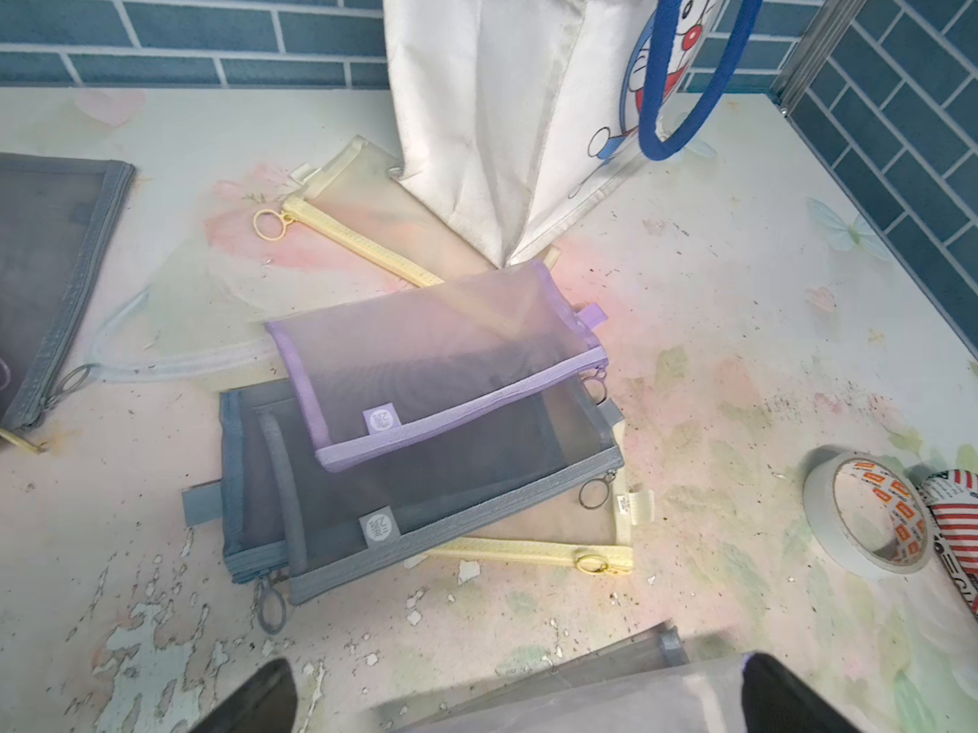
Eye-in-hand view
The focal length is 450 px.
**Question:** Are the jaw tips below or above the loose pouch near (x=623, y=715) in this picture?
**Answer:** The jaw tips appear above the loose pouch near (x=623, y=715) in the picture.

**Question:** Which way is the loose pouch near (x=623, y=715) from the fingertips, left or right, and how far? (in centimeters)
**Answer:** Around 6.4 cm to the right.

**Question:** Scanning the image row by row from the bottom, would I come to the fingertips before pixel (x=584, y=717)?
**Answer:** No.

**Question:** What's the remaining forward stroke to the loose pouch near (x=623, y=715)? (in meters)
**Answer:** Something like 0.106 m.

